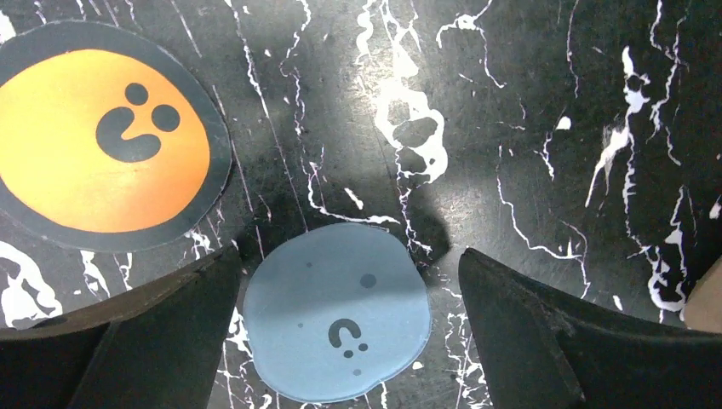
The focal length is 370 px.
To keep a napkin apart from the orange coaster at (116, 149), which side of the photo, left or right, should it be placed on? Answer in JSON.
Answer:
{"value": "right"}
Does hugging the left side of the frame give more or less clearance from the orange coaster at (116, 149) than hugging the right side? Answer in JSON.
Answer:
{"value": "less"}
